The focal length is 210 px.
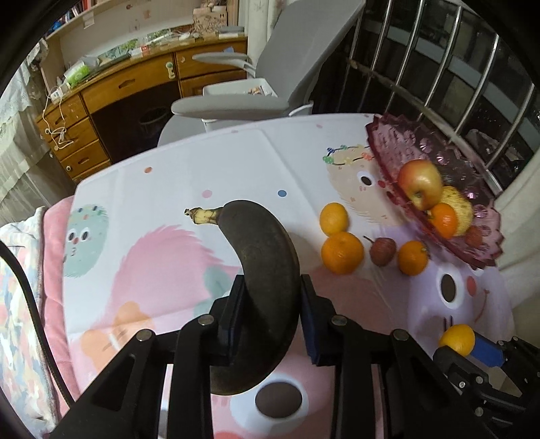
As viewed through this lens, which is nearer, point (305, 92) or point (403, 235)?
point (403, 235)

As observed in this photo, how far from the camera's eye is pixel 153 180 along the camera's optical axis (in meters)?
0.250

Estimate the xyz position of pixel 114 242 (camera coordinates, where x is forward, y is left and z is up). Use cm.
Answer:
(20.1, 18.7, -1.6)

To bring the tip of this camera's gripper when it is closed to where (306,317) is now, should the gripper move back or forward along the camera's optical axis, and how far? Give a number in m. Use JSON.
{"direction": "back", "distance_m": 0.042}

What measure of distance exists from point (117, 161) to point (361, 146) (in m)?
1.277

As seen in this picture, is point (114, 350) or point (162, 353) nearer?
point (162, 353)

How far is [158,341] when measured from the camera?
0.069 m

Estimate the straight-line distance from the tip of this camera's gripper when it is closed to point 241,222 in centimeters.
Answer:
4.3

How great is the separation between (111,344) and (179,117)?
0.805m

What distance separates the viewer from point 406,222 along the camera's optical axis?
23.7 cm

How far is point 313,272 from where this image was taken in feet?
0.654

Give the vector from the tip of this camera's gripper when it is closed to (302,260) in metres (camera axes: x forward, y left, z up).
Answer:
(0.074, -0.034, 0.003)

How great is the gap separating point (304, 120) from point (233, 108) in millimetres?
132

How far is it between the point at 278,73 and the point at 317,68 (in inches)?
8.55

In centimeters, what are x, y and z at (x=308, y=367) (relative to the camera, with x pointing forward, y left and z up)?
(15.3, -3.5, -12.3)

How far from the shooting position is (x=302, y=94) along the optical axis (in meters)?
0.436

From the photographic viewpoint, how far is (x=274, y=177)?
260 millimetres

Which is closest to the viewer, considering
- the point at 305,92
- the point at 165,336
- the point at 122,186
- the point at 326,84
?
the point at 165,336

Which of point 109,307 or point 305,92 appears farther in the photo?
point 305,92

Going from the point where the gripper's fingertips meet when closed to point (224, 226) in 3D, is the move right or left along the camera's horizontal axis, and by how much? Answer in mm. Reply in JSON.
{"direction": "left", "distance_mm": 30}

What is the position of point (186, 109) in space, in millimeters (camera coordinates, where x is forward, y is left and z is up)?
(311, 150, 218)

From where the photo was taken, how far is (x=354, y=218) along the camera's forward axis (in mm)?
235

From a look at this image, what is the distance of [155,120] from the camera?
1071mm

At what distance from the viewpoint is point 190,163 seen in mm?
267

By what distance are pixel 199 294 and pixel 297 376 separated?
0.118 m

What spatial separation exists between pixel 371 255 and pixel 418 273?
0.062 m

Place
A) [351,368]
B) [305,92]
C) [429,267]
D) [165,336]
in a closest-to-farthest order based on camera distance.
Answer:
[351,368], [165,336], [429,267], [305,92]
